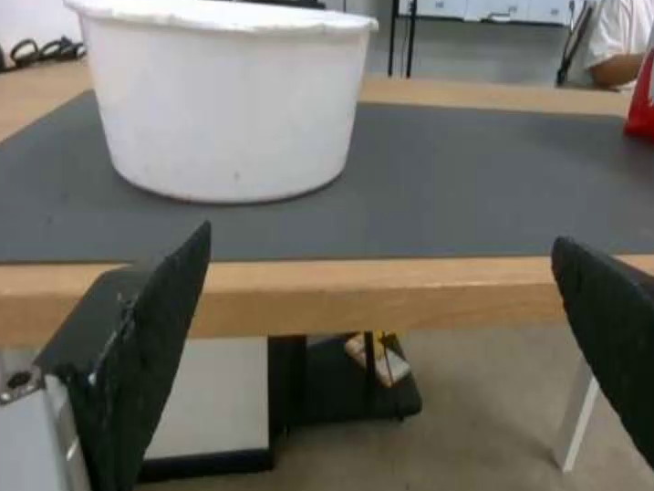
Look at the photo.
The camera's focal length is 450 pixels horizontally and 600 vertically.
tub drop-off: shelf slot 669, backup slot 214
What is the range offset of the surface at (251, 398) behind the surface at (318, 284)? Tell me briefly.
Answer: Around 811 mm deeper.
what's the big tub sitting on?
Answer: it's sitting on the mat that covers the tabletop.
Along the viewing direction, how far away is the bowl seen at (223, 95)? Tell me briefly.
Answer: 277 mm or so.
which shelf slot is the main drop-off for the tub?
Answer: the main drop-off is shelf slot 669.
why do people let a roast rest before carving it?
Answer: resting helps the meat hold on to its juices when you slice it.
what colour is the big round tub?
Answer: white
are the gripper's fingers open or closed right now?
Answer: open
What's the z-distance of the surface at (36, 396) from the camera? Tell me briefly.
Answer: The camera is 75 mm from the surface at (36, 396).
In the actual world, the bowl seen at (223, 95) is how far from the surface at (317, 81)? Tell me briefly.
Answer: approx 65 mm
